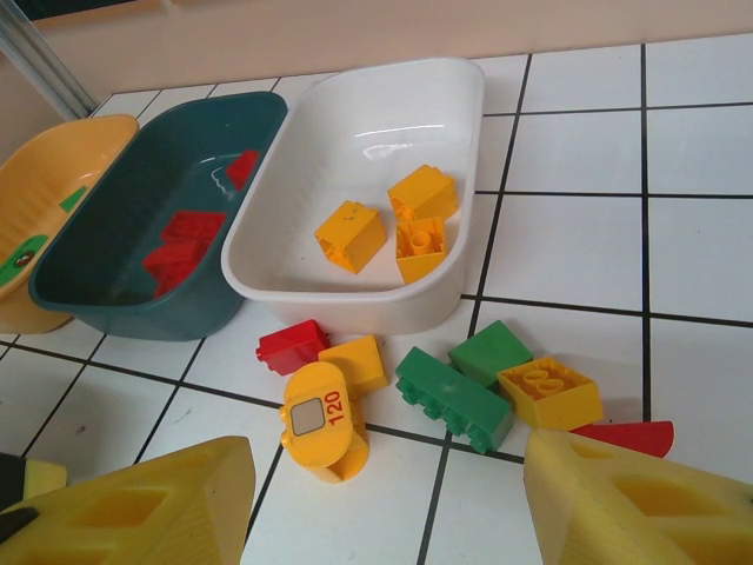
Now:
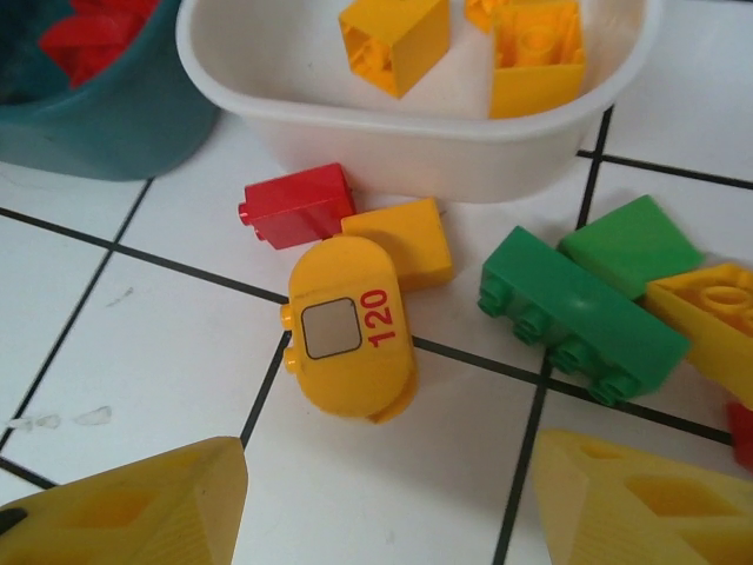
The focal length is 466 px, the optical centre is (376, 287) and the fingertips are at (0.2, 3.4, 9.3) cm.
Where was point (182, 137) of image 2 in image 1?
[224, 310]
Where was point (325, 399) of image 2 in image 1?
[303, 458]
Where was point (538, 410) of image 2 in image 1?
[444, 462]
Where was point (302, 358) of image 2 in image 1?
[291, 436]
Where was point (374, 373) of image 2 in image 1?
[331, 440]
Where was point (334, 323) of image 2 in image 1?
[309, 413]
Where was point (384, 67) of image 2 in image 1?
[343, 257]
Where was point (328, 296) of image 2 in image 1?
[306, 397]
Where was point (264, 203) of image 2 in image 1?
[270, 346]
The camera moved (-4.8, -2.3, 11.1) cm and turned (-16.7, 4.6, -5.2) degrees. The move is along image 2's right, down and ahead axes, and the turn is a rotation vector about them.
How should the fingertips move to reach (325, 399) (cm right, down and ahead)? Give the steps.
Match in image 1: (303, 458)
Lens distortion: small
Corrected for the turn = (303, 458) rotated by (16.7, -4.6, 5.2) degrees = (261, 308)
Disparity in y = 308 - 399 = -91 px
Pixels from centre = 308 - 287 = 21 px
Depth = (focal length · move down - pixels from centre · move ahead) / disparity = (466 · (-2.3) - 21 · 11.1) / (-91) = (-1071.8 - 233.1) / (-91) = -1304.9 / (-91) = 14.3 cm
Right of the camera = (x - centre x) · depth / focal length = (325 - 376) · 14.3 / 466 = -1.6 cm
Down from the camera = (y - centre y) · depth / focal length = (399 - 287) · 14.3 / 466 = 3.4 cm
From the fingertips = (right, down, depth) - fingertips = (-1.6, 3.4, 14.3) - (0.2, 3.4, 9.3) = (-1.8, 0.0, 5.0) cm
Between the fingers? no
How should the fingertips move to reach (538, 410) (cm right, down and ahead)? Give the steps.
Match in image 1: (444, 462)
Lens distortion: small
Corrected for the turn = (444, 462) rotated by (16.7, -4.6, 5.2) degrees = (394, 321)
Disparity in x = 394 - 538 = -144 px
Pixels from centre = 394 - 376 = 18 px
Depth = (focal length · move right - pixels from centre · move ahead) / disparity = (466 · (-4.8) - 18 · 11.1) / (-144) = (-2236.8 - 199.8) / (-144) = -2436.6 / (-144) = 16.9 cm
Right of the camera = (x - centre x) · depth / focal length = (538 - 376) · 16.9 / 466 = 5.9 cm
Down from the camera = (y - centre y) · depth / focal length = (410 - 287) · 16.9 / 466 = 4.5 cm
From the fingertips = (right, down, depth) - fingertips = (5.9, 4.5, 16.9) - (0.2, 3.4, 9.3) = (5.7, 1.1, 7.6) cm
Between the fingers? no
